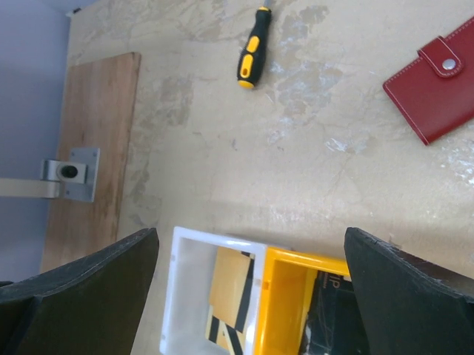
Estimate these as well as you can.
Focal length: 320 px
How far to go forward till I'm level with the card holder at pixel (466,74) in meters? Roughly is fine. Answer in a sentence.
Moving straight along its axis, the tool tip reaches the level of the card holder after 0.17 metres.
Ignoring left-right and up-down, how far ahead of the fingers along the tool axis is the yellow-black screwdriver in meters? Roughly is fine. Answer in a sentence.
Along the tool axis, the yellow-black screwdriver sits beyond the tool tip by 0.30 metres.
Should the hand be moved left or right to match up with the card holder? Answer in a sentence.
From the hand's current position, the card holder is to the right.
